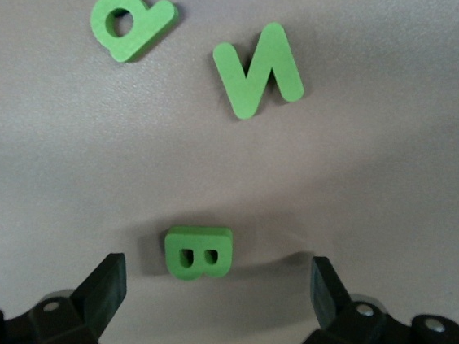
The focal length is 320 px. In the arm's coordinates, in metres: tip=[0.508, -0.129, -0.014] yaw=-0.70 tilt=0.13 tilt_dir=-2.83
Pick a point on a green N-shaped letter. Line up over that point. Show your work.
Green N-shaped letter: pixel (273, 54)
Spot straight below the gripper: (218, 271)
Error right in the image ~ 0.027 m
Error up in the image ~ 0.106 m
Image right, in the arm's axes = (cos(yaw), sin(yaw)) = (cos(-0.70), sin(-0.70)) = (0.765, -0.644)
Image up, in the arm's axes = (-sin(yaw), cos(yaw)) = (0.644, 0.765)
Move = error right * image right + error up * image up = 0.027 * (0.765, -0.644) + 0.106 * (0.644, 0.765) = (0.089, 0.064) m
Target = tip + move = (0.508, -0.129) + (0.089, 0.064) = (0.597, -0.065) m
Distance to move = sqrt(0.089**2 + 0.064**2) = 0.110 m
Lined up before the move (within 0.02 m)? 0.110 >= 0.02, so no
